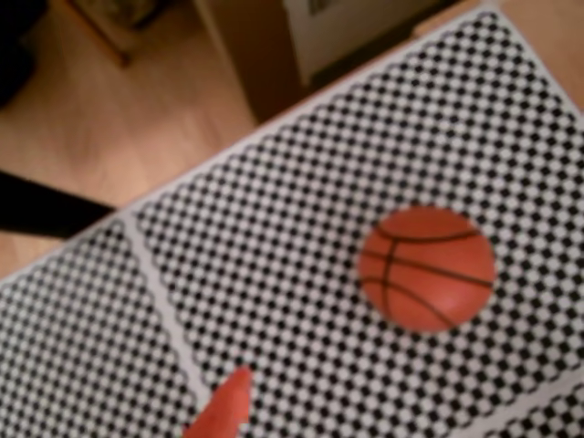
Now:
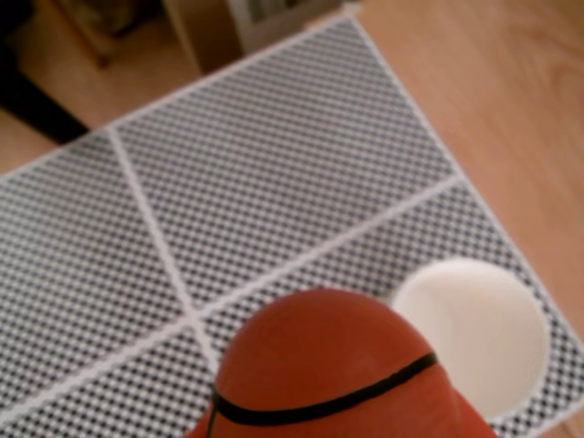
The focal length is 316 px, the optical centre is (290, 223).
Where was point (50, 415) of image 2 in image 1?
out of view
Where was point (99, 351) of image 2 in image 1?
out of view
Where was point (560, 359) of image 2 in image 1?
out of view
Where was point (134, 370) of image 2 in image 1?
out of view
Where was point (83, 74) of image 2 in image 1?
[105, 75]
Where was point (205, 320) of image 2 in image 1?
out of view
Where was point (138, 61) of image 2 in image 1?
[163, 56]
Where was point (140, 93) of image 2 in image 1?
[168, 93]
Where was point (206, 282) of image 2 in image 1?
out of view
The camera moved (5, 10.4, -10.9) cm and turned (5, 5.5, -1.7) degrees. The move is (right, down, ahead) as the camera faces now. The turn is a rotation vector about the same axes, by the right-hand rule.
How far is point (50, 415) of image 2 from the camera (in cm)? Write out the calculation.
In image 1: out of view, so can't triangulate
Depth ≈ 26.8 cm
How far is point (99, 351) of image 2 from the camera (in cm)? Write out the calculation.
In image 1: out of view, so can't triangulate
Depth ≈ 27.5 cm
